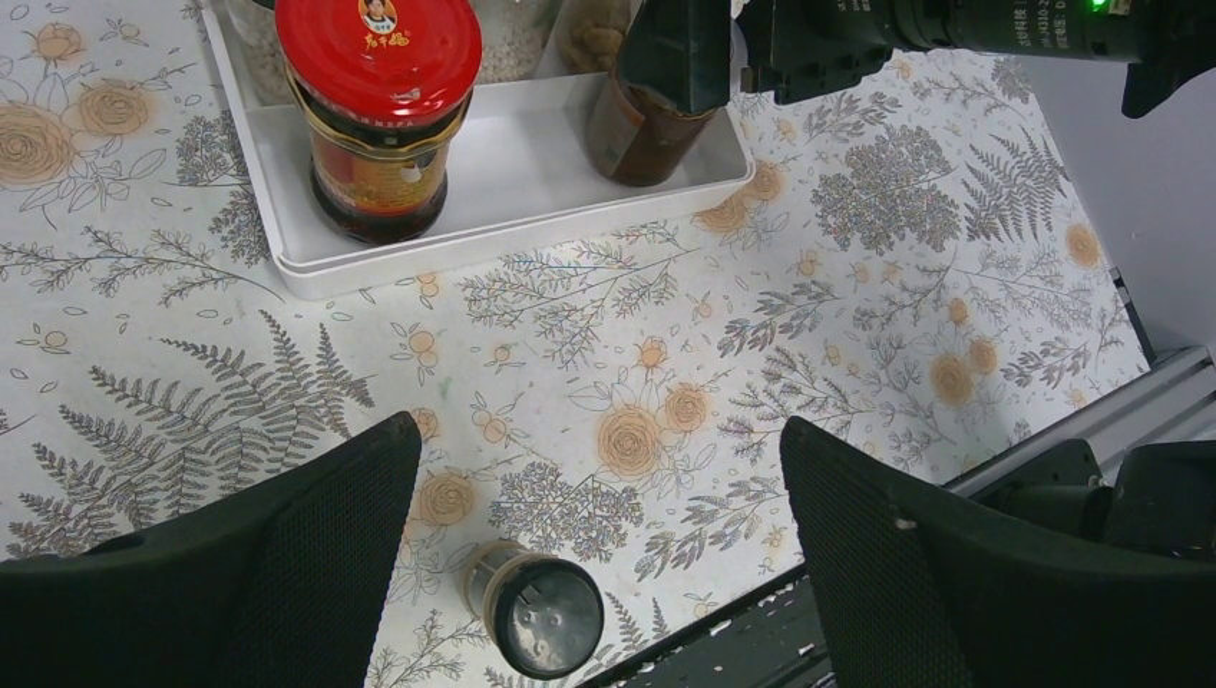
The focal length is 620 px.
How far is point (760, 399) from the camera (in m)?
0.39
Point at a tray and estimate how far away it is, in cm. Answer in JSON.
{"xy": [529, 197], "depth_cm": 35.9}
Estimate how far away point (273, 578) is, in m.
0.08
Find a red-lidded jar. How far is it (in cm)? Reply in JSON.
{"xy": [382, 56], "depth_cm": 20.2}
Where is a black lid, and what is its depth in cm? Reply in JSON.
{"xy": [551, 605], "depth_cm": 21.9}
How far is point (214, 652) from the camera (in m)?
0.07
